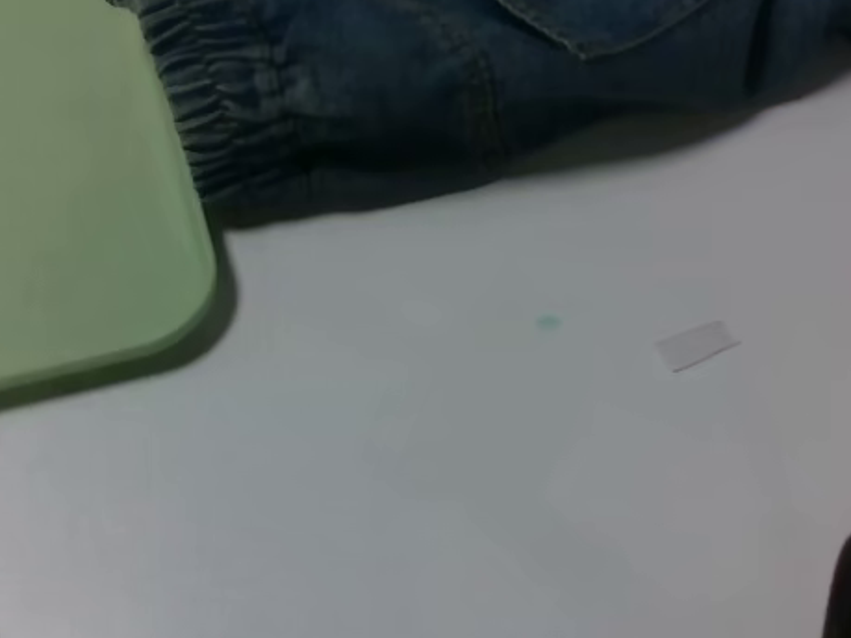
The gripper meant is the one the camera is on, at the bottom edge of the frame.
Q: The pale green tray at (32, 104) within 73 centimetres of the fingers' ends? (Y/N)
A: Y
